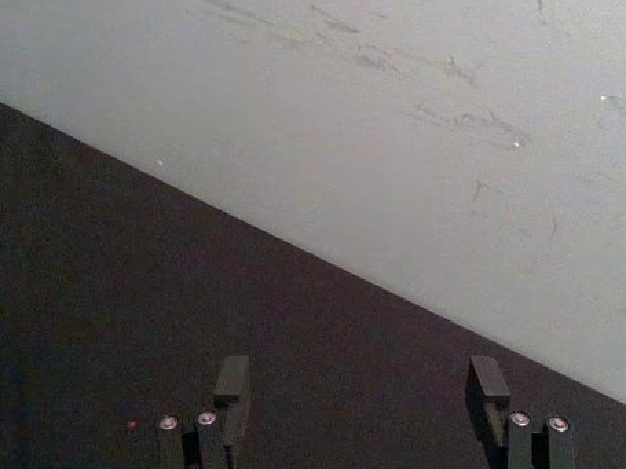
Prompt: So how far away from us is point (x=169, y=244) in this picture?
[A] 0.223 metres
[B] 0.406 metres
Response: B

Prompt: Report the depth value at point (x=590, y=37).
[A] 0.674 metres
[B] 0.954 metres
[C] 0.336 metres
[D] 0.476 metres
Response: C

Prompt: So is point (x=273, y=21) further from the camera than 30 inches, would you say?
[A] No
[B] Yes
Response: A

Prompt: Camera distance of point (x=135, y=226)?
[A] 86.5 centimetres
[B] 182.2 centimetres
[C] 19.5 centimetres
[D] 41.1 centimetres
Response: D

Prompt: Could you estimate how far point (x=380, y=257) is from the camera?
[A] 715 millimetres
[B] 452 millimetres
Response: B

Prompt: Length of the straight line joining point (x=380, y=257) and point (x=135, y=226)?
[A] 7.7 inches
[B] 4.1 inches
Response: A

